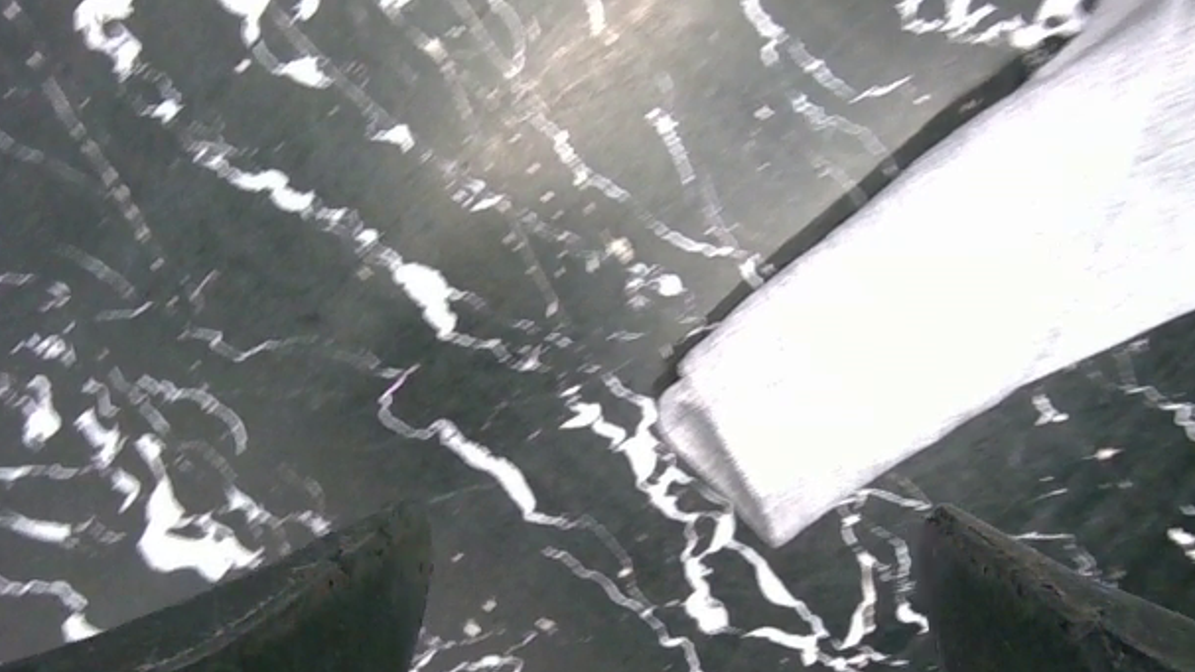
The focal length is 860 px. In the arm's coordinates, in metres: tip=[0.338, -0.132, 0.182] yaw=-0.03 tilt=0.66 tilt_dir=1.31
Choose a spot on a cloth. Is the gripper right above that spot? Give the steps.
Cloth: pixel (1168, 170)
Where the gripper would land: (596, 355)
Gap right in the image ≈ 0.205 m
Gap up in the image ≈ 0.066 m
Image right, in the arm's axes = (cos(yaw), sin(yaw)) = (cos(-0.03), sin(-0.03)) = (1.000, -0.030)
Image up, in the arm's axes = (-sin(yaw), cos(yaw)) = (0.030, 1.000)
Move = gap right × image right + gap up × image up = 0.205 × (1.000, -0.030) + 0.066 × (0.030, 1.000) = (0.207, 0.060) m
Goal = tip + move = (0.338, -0.132) + (0.207, 0.060) = (0.545, -0.072) m
Length of the move = √(0.207² + 0.060²) = 0.216 m
Lined up (within 0.02 m)? 0.216 ≥ 0.02, so no
